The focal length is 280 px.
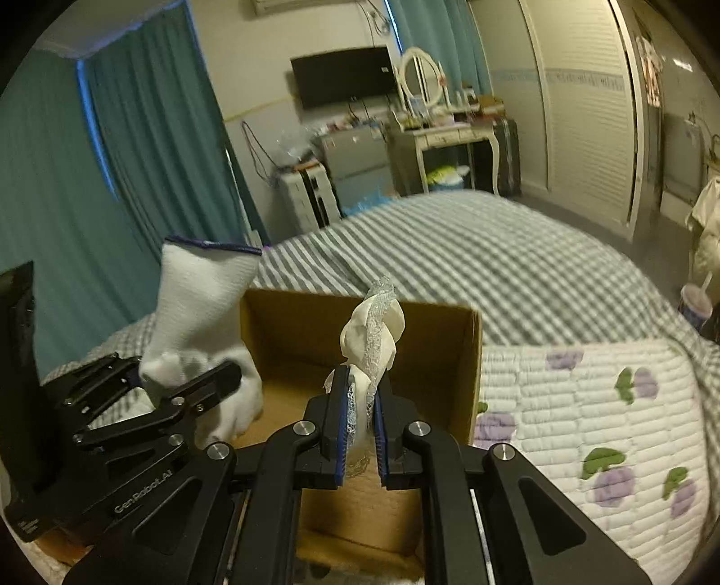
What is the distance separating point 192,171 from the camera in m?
1.55

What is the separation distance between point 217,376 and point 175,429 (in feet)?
0.15

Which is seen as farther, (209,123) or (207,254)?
(209,123)

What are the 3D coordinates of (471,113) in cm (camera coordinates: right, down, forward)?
(84.7, -141.9, 161.2)

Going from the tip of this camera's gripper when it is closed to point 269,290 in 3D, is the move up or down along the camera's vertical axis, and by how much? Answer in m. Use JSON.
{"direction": "up", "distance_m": 0.047}

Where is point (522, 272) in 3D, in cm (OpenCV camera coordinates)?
(21.9, -3.9, 32.6)

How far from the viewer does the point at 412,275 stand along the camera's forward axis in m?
0.38

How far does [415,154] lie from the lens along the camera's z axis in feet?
5.37

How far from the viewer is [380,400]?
0.316 ft

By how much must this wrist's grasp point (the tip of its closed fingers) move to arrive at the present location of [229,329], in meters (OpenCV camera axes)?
(-0.082, -0.019, 0.030)

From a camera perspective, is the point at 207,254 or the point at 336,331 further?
the point at 336,331

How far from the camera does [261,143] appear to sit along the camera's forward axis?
1613 mm

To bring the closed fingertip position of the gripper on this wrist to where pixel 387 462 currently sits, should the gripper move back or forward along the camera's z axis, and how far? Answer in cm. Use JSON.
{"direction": "back", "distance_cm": 6.3}

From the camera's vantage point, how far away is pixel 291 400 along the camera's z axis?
0.27 m

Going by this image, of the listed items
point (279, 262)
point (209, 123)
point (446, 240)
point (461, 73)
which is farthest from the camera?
point (461, 73)

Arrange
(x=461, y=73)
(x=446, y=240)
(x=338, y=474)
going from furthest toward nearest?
(x=461, y=73)
(x=446, y=240)
(x=338, y=474)

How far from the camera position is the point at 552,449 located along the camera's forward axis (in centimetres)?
17.4

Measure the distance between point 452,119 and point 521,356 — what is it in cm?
200.3

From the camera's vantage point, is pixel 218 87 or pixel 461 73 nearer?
pixel 218 87

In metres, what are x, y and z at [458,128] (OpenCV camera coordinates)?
(0.689, -1.205, 1.573)

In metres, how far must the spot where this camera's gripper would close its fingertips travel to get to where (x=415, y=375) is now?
0.14

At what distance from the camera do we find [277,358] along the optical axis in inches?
12.01

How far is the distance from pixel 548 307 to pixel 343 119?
1.89 metres

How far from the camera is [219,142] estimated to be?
1.56 m

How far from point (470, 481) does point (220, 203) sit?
2152mm

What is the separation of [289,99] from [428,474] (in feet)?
6.88

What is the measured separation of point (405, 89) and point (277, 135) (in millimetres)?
1017
